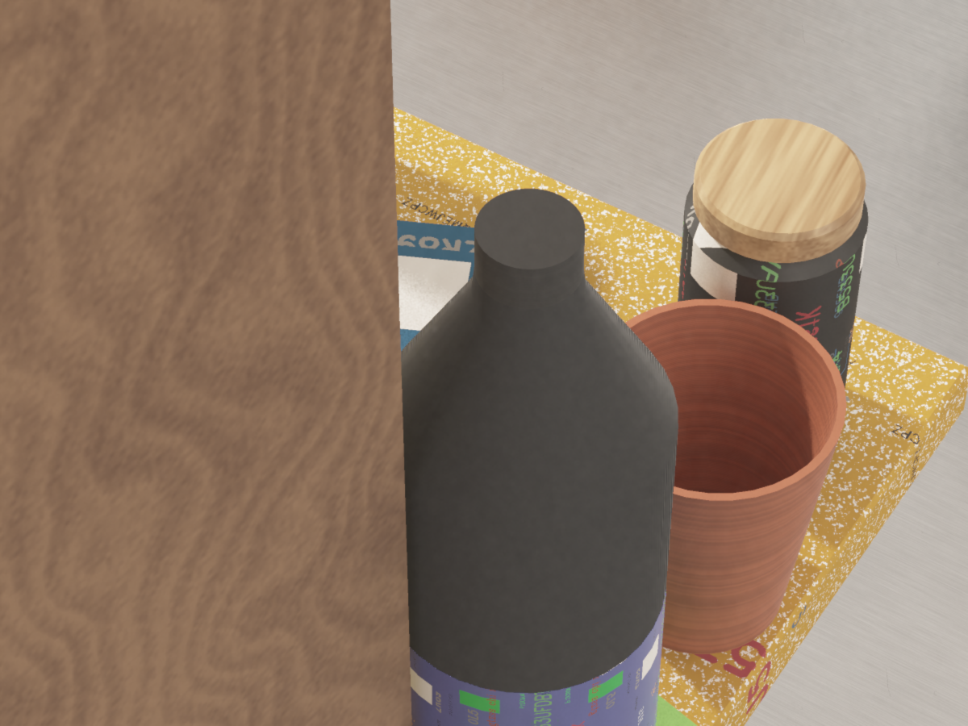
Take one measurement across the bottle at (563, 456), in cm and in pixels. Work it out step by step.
True size ≈ 7.8 cm
Edges: (404, 456), (675, 456)
Apparent size = 675 − 404 = 271 px
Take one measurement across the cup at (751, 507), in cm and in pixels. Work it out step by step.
True size ≈ 12.4 cm
Edges: (728, 300), (766, 628)
Apparent size = √((766 − 728)² + (628 − 300)²) = 330 px
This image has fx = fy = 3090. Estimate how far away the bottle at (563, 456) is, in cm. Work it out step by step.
Depth = focal length × true size ÷ apparent size = 3090 × 7.8 ÷ 271 = 88.9 cm
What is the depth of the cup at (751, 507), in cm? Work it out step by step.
Depth = focal length × true size ÷ apparent size = 3090 × 12.4 ÷ 330 = 116.1 cm
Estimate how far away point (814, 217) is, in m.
1.079
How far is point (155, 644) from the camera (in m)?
0.797
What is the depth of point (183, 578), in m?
0.791
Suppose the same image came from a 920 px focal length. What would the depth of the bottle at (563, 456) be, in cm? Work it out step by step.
Depth = focal length × true size ÷ apparent size = 920 × 7.8 ÷ 271 = 26.5 cm
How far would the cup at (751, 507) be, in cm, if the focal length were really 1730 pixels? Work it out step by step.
Depth = focal length × true size ÷ apparent size = 1730 × 12.4 ÷ 330 = 65.0 cm
